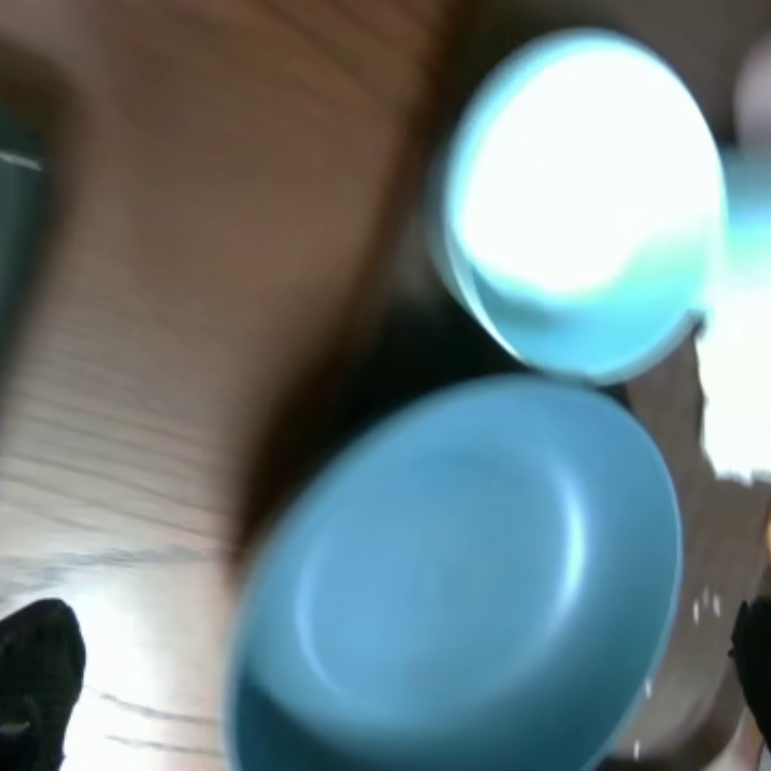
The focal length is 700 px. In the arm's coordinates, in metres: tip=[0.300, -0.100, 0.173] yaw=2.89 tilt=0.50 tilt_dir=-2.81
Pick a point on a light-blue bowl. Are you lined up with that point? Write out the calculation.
Light-blue bowl: at (461, 598)
Where the gripper would land: (205, 390)
Error right in the picture ≈ 0.107 m
Error up in the picture ≈ -0.103 m
Picture right, in the arm's axes = (cos(yaw), sin(yaw)) = (cos(2.89), sin(2.89)) = (-0.969, 0.249)
Picture up, in the arm's axes = (-sin(yaw), cos(yaw)) = (-0.249, -0.969)
Move = error right · picture right + error up · picture up = 0.107 · (-0.969, 0.249) + (-0.103) · (-0.249, -0.969) = (-0.078, 0.126) m
New position = tip + move = (0.300, -0.100) + (-0.078, 0.126) = (0.222, 0.026) m
Distance to move = √((-0.078)² + 0.126²) = 0.148 m
Lined up (within 0.02 m)? 0.148 ≥ 0.02, so no
